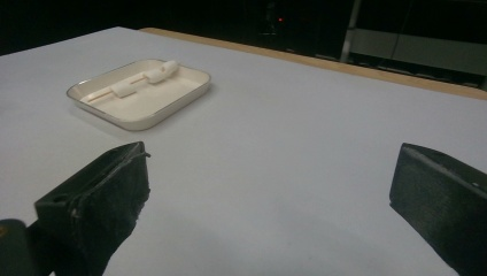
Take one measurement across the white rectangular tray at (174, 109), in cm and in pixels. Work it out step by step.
Physical span ≈ 15.6 cm
Edges: (93, 113), (201, 71)
Apparent span = √((201 − 93)² + (113 − 71)²) = 116 px
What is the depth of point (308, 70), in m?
0.413
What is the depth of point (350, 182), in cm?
22.2
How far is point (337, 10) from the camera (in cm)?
153.6
